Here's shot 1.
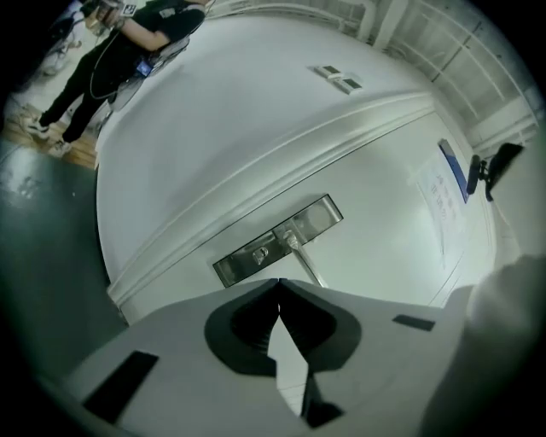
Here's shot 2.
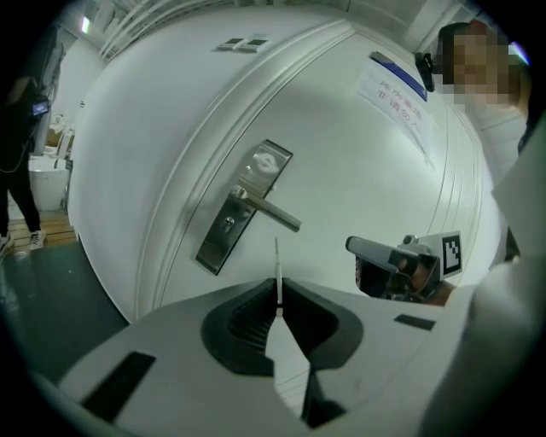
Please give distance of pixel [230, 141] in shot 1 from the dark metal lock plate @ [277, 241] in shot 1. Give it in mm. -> 300mm
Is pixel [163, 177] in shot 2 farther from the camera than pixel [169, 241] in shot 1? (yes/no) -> no
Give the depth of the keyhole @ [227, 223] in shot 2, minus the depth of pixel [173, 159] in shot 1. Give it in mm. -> -66mm
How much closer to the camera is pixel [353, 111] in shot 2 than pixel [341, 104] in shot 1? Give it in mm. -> 39mm
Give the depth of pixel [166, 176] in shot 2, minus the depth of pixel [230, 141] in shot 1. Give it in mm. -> -66mm
